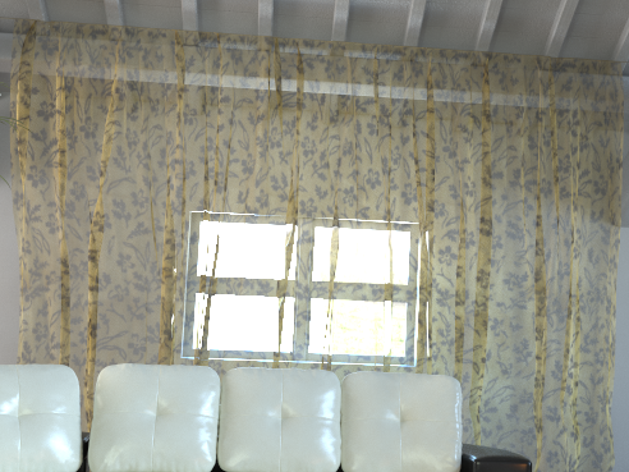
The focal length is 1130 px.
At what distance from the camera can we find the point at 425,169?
12.3 metres

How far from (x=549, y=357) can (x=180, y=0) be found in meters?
6.58

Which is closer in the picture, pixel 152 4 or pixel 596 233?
pixel 152 4

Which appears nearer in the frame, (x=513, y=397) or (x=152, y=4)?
(x=152, y=4)

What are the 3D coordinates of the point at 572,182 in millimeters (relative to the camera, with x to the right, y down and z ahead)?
(2666, -554, 11550)

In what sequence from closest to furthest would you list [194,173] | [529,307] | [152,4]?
[152,4], [529,307], [194,173]

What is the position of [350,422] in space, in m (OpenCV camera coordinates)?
(0.15, 0.74, 4.55)

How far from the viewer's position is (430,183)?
16738 mm

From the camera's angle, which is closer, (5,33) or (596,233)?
(5,33)

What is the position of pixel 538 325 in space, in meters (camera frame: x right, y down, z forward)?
(3.19, 1.28, 15.98)

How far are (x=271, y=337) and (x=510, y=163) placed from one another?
3212mm

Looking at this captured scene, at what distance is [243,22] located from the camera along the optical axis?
261 inches

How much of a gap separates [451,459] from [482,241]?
12136 millimetres

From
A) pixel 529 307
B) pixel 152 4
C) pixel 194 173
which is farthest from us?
pixel 194 173

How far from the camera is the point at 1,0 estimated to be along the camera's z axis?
6.55 metres

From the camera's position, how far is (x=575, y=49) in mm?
6703

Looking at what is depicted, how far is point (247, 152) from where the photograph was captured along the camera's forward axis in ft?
40.8

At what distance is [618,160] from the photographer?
12386 millimetres

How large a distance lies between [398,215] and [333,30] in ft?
19.4

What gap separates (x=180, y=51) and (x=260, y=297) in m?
6.75

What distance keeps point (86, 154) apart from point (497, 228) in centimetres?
466

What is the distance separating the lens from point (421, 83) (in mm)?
12147

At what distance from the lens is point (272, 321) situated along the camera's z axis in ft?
40.3
